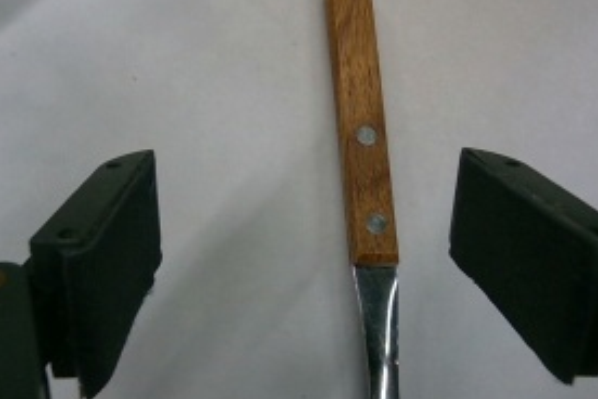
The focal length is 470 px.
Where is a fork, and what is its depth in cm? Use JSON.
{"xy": [365, 202], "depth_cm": 13.2}
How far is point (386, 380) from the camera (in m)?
0.125
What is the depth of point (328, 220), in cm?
14.0
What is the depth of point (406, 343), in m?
0.130
